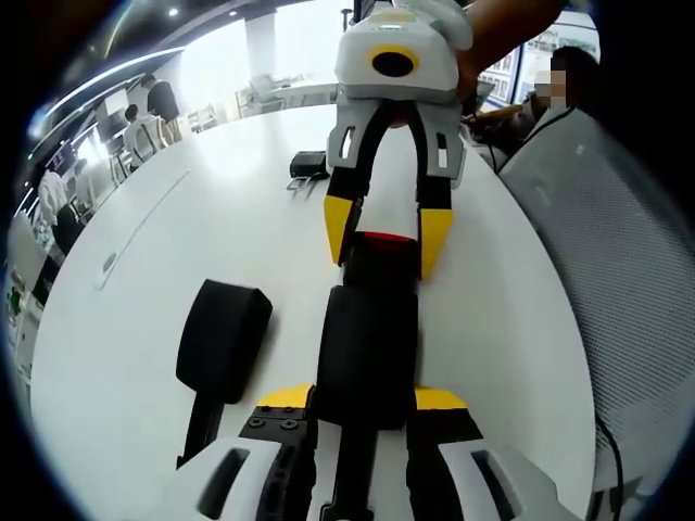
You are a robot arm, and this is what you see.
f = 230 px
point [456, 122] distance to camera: 126 millimeters
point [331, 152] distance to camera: 151 millimeters
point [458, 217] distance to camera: 211 millimeters
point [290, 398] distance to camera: 86 millimeters
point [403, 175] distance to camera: 260 millimeters
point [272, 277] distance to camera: 170 millimeters
